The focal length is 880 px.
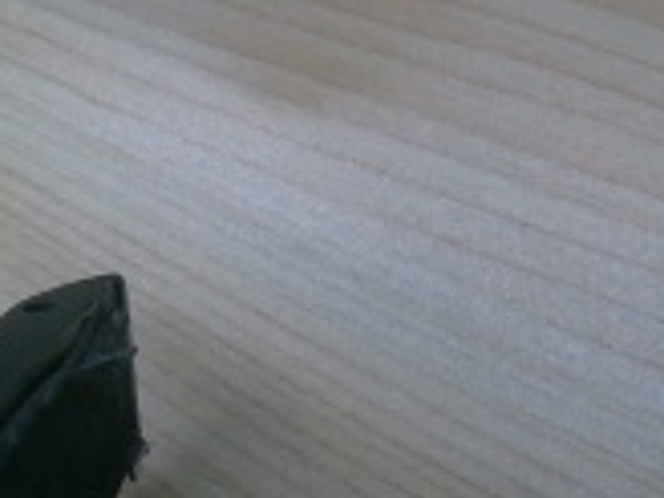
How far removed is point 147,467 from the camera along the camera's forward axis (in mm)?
116

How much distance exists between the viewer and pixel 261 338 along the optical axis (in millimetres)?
120

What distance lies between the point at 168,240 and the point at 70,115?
0.03 m

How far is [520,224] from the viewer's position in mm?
122

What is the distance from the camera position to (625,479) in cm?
10.8

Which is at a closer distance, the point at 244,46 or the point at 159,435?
the point at 159,435

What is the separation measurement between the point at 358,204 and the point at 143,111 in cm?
3.7

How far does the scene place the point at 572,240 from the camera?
0.397 ft

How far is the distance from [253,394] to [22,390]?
49 mm

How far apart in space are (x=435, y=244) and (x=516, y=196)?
13mm

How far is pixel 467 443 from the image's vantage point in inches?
4.40

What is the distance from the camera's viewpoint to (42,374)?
7.4 centimetres

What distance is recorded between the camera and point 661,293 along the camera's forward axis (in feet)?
0.38

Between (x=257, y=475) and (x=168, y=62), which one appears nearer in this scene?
(x=257, y=475)

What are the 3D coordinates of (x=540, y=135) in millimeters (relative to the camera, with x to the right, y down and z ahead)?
(30, -16, 126)

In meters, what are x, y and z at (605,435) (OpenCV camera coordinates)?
(0.035, 0.024, 0.110)

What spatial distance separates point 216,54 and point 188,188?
24 mm

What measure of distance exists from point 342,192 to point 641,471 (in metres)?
0.06

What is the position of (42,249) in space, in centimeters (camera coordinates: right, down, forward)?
(-4.1, 0.0, 12.8)

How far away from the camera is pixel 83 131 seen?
0.440 ft
